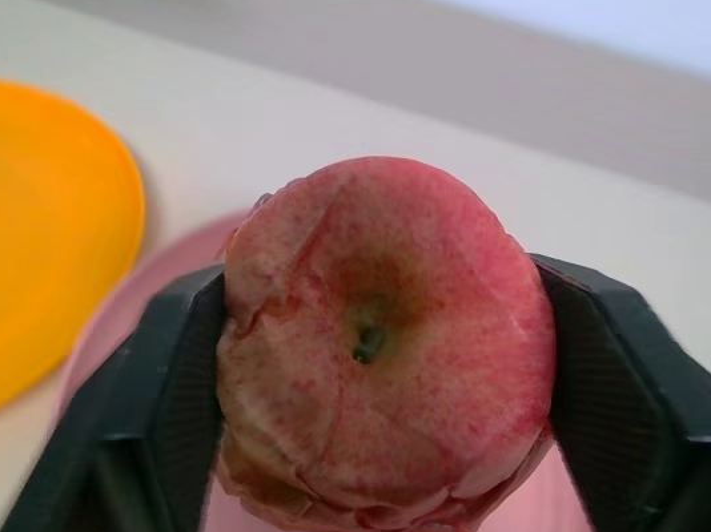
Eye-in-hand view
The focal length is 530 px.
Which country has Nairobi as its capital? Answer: Kenya
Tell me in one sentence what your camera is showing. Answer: A wrinkled reddish apple is held between two dark gripper fingers above a pink, plate-like surface.
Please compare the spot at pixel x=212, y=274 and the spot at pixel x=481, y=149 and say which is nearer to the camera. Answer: the spot at pixel x=212, y=274
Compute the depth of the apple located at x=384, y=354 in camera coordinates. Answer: 3.1 inches
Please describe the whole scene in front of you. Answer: Your dark gripper fingers are on either side of a red apple with wrinkled skin and a short stem facing the camera. Beneath it is a round-edged pink surface that looks like a plate, and a flat, round yellow-orange object is at the left. They are on a pale surface, with a blurry grey and whitish background beyond.
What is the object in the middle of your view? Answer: It is a wrinkled apple.
